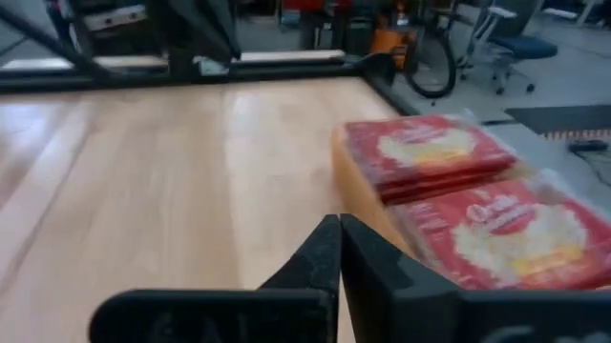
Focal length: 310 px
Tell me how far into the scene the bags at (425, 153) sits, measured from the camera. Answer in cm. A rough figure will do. Approximately 33 cm.
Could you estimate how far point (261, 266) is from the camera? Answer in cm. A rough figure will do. Roughly 29 cm.
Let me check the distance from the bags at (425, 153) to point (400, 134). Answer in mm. 42 mm or so.
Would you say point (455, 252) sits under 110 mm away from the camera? no
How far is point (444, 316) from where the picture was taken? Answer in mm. 39 mm from the camera.
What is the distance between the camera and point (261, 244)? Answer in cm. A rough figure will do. 31 cm from the camera.
